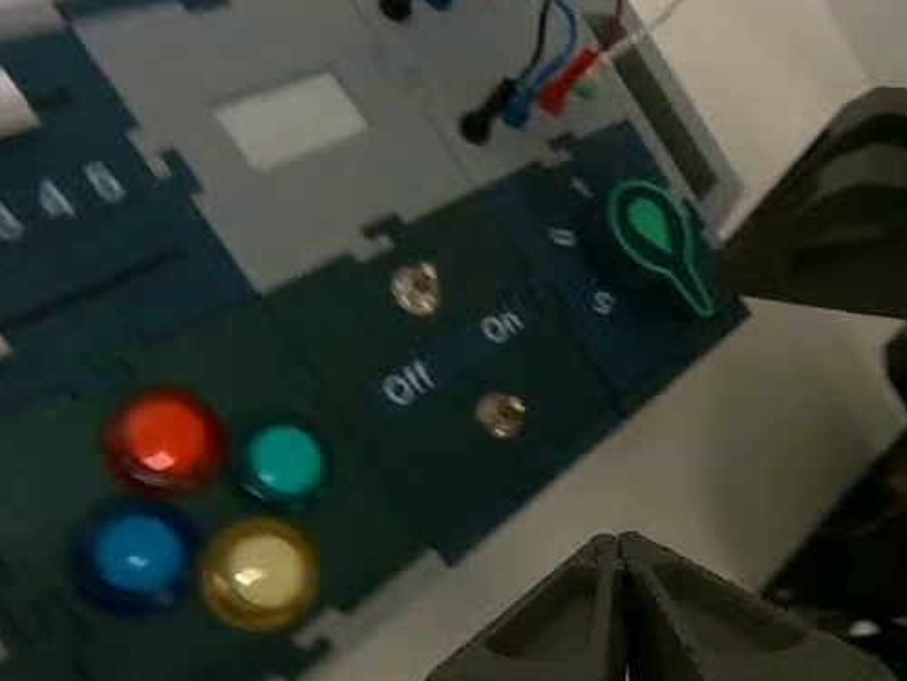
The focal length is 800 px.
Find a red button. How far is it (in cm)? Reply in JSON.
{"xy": [161, 432], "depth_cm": 22.4}
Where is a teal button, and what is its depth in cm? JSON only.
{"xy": [286, 456], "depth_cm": 24.1}
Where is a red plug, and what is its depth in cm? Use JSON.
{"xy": [554, 94], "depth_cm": 33.9}
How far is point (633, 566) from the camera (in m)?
0.120
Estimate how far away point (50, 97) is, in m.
0.237
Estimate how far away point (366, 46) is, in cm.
30.3
